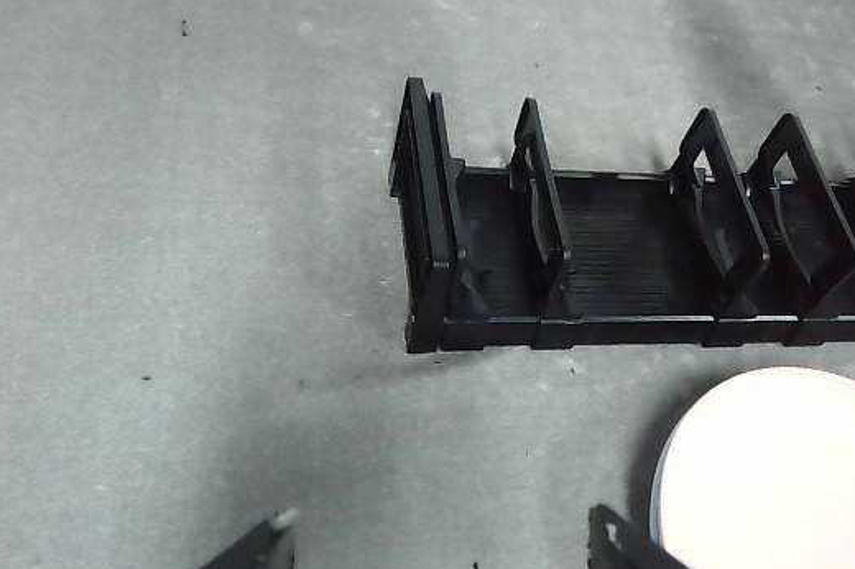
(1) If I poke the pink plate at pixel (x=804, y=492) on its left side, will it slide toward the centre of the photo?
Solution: No
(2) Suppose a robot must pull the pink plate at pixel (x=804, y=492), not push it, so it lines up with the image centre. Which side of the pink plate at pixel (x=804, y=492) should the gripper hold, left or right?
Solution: Left
